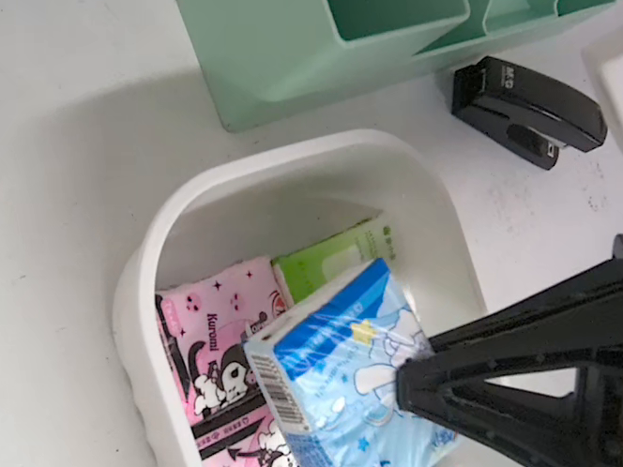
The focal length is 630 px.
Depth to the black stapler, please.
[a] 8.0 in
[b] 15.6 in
[b]
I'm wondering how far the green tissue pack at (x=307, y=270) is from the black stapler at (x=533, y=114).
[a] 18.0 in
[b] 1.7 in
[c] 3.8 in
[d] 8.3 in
[d]
